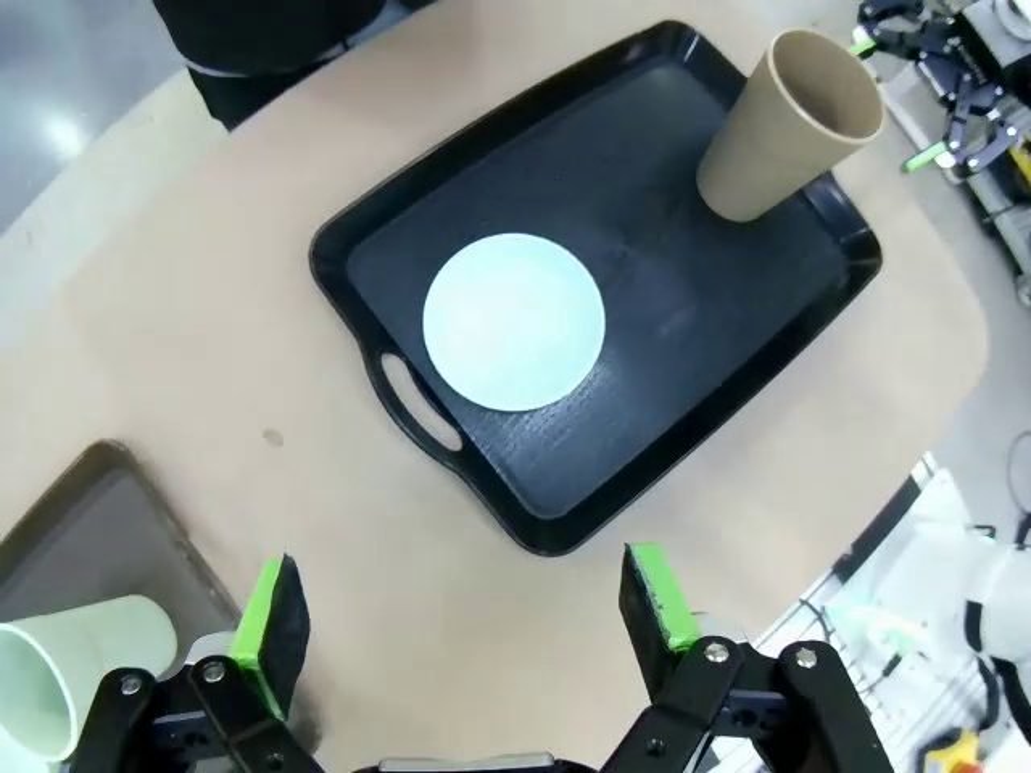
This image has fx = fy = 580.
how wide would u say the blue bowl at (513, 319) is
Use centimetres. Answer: approx. 11.5 centimetres
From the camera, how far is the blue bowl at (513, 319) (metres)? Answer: approx. 0.364 metres
